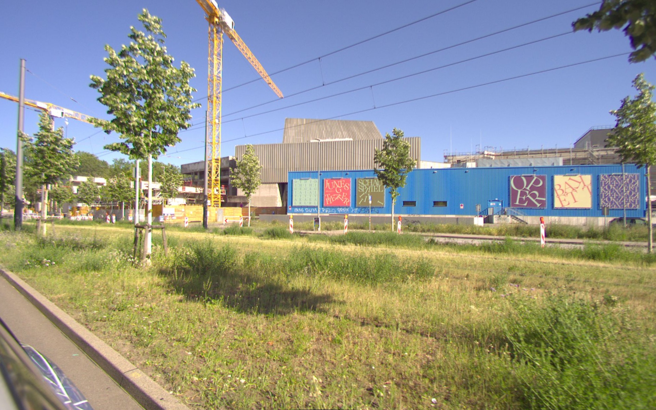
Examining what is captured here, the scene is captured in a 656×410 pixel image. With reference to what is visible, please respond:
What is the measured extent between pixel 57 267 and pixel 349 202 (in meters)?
46.1

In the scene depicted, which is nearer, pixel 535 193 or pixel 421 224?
pixel 421 224

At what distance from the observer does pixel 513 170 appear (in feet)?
156

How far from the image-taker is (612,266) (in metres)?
8.89

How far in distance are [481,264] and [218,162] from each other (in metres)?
72.9

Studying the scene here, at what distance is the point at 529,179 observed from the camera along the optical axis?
4676cm

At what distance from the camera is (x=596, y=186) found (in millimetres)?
44666

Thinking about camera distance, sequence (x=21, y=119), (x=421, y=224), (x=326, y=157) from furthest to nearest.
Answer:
(x=326, y=157)
(x=421, y=224)
(x=21, y=119)

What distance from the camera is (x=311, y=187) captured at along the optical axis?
55068mm

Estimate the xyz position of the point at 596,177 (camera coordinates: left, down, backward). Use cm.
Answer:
(-3596, -342, -4478)

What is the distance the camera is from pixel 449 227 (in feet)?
95.4

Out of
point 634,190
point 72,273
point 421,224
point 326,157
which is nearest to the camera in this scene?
point 72,273

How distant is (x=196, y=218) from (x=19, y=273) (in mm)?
51039

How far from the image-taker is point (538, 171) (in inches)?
1834

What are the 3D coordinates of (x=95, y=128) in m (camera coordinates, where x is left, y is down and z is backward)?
(5.16, -1.65, -7.74)

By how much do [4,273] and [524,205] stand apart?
172ft

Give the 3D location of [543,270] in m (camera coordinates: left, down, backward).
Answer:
(-5.50, 1.61, -8.51)

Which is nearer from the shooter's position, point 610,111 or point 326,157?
point 610,111

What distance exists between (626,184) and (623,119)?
42452mm

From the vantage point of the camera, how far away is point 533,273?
8259mm

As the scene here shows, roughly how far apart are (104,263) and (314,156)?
226 ft

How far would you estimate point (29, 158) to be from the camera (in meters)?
15.6

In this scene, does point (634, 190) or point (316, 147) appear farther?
point (316, 147)
